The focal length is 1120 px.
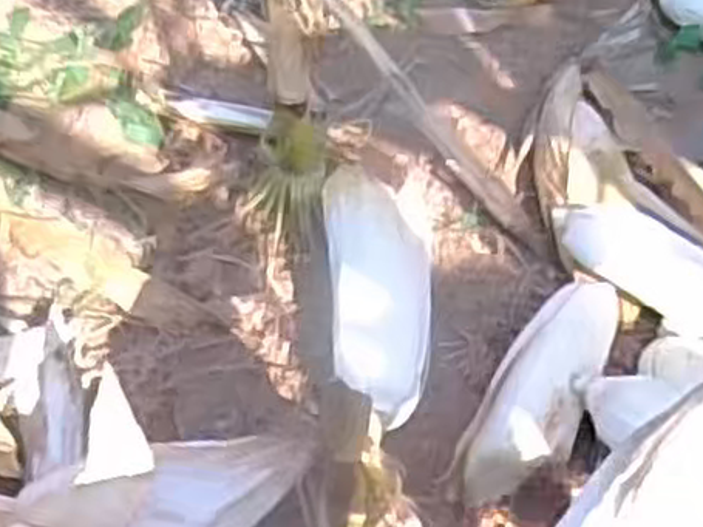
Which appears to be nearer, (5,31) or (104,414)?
(104,414)

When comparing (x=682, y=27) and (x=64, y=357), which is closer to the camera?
(x=64, y=357)

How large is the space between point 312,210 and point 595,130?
267 mm

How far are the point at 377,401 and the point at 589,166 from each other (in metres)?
0.30

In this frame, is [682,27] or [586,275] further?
[682,27]

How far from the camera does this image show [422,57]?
42.75 inches

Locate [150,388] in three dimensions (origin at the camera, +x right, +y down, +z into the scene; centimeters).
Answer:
(-15.5, 9.7, 86.7)

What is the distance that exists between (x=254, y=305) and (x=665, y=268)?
33.2 centimetres

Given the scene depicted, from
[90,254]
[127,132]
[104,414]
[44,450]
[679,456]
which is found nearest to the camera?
[679,456]

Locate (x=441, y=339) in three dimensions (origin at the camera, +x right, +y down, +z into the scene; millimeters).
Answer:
(76, 64, 944)

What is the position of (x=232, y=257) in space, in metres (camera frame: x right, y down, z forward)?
(-0.099, -0.005, 0.937)

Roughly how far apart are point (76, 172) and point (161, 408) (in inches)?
8.56

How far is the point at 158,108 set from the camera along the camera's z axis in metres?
1.01

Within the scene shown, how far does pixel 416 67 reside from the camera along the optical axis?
1084 mm

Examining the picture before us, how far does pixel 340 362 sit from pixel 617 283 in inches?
9.27

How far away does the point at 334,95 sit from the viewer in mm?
1066

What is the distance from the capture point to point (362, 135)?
100.6cm

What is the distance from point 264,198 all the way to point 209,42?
227 mm

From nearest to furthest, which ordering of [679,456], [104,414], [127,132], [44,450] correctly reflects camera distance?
[679,456]
[104,414]
[44,450]
[127,132]

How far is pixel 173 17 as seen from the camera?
3.631 feet

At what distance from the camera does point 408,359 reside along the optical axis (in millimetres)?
826

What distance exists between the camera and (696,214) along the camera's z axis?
3.041ft

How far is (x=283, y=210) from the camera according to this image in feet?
3.08
